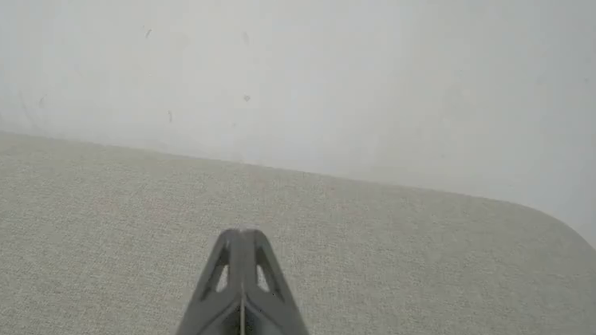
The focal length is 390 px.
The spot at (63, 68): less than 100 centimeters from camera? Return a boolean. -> True
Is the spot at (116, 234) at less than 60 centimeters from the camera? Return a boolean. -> True
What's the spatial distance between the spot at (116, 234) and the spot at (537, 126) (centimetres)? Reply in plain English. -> The spot at (116, 234) and the spot at (537, 126) sit about 59.1 centimeters from each other.
